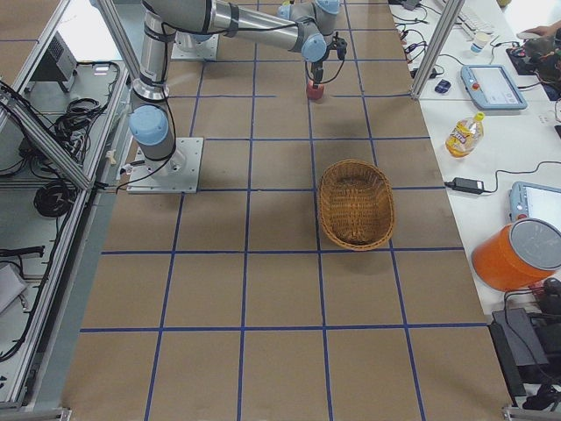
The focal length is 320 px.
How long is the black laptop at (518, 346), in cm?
19.9
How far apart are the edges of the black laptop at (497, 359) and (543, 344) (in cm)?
13.6
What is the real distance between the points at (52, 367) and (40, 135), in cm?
115.8
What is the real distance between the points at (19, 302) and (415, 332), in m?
1.833
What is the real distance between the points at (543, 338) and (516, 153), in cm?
77.4
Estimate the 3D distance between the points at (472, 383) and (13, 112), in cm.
198.0
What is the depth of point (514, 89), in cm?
150.0
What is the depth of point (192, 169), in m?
1.211
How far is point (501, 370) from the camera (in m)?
0.886
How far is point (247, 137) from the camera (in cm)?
130.5
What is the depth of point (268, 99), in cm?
140.6
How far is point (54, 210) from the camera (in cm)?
189.5
